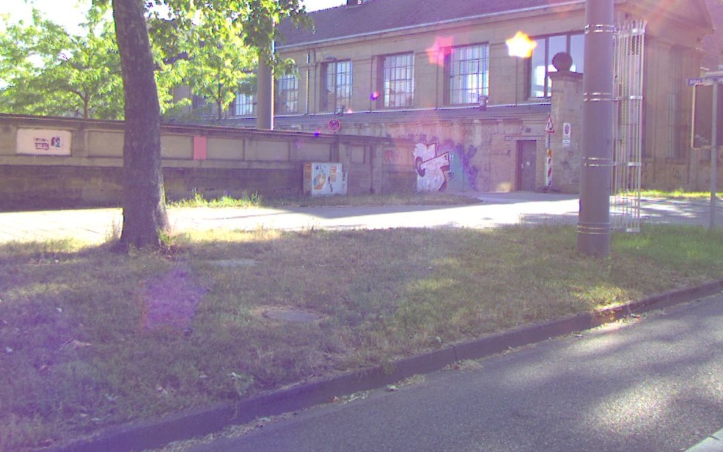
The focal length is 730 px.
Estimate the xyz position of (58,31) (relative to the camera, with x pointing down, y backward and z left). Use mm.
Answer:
(-5581, -20480, 9072)

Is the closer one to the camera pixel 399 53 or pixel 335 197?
pixel 335 197

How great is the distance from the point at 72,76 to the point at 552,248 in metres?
14.7

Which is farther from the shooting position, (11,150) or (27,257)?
(11,150)

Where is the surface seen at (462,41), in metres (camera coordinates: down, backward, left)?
(-8.92, -37.09, -4.99)

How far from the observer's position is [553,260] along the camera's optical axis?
9955mm

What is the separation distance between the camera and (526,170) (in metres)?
30.7

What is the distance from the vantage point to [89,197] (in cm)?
1423

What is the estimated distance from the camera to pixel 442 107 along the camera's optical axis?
121ft

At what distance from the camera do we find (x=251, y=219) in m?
12.8

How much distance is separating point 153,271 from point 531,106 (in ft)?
86.2

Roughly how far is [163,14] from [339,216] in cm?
499

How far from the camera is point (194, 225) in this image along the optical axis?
1089 cm

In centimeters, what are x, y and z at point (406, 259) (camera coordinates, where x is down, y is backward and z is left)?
(39, -939, -54)

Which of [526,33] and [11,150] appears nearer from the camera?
[11,150]

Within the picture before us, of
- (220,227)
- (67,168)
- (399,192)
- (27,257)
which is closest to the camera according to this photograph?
(27,257)

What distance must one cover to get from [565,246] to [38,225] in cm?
814

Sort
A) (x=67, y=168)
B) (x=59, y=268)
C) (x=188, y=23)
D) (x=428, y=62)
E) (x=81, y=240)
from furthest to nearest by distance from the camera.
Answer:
(x=428, y=62) → (x=67, y=168) → (x=188, y=23) → (x=81, y=240) → (x=59, y=268)

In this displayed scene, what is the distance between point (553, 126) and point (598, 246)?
1851 centimetres

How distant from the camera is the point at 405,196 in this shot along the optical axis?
18.6 meters

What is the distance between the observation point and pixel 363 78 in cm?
4115

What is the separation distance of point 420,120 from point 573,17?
777cm

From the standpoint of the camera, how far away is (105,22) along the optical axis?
20.4 meters
